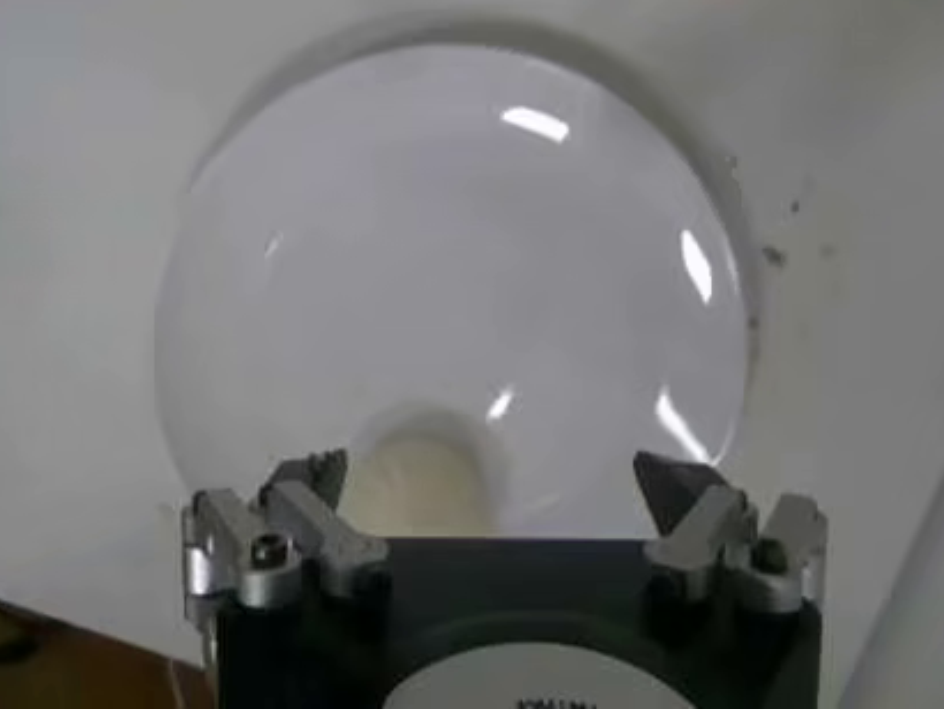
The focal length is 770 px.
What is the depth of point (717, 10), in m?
0.402
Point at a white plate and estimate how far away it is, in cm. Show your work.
Location: (452, 265)
Edge pixels: (175, 243), (747, 328)
Size in pixels = √((747 − 175)² + (328 − 243)²) = 578 px
Real size ≈ 30.0 cm
Distance from the camera = focal length × real size / size in pixels = 770 × 30.0 / 578 = 40.0 cm
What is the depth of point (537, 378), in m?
0.416
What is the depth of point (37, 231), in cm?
40.2
